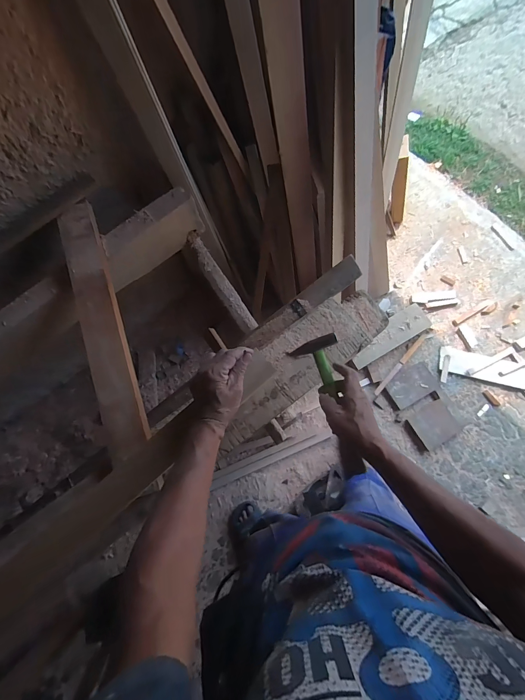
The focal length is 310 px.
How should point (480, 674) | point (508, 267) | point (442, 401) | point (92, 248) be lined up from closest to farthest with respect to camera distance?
point (480, 674) → point (92, 248) → point (442, 401) → point (508, 267)

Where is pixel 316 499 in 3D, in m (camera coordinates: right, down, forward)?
(0.191, 0.528, 1.108)

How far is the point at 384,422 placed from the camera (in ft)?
4.28

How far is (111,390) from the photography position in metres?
0.64

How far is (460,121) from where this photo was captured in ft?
5.66

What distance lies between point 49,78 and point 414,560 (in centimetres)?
99.6

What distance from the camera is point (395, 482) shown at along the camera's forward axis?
0.44m

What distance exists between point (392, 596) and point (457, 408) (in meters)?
1.21

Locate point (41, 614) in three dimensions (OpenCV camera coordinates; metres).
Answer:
(-0.800, 0.956, 1.138)

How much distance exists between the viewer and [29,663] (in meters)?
1.10

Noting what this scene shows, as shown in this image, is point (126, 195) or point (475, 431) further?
point (475, 431)

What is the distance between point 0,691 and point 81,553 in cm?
107.6

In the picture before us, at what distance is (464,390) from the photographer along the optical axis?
4.268 ft

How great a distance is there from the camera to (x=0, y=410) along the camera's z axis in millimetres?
1184

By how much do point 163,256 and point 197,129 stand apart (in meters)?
0.34

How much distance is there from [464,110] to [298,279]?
160.4 cm

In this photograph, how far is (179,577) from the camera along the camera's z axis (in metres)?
0.34

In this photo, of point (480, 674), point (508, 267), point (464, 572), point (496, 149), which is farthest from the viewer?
point (496, 149)

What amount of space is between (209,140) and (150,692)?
3.312 feet

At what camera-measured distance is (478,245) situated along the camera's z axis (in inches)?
57.35

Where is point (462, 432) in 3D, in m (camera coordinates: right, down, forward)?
(0.800, 0.331, 1.259)

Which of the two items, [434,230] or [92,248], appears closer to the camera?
[92,248]

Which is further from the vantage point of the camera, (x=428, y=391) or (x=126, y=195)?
(x=428, y=391)
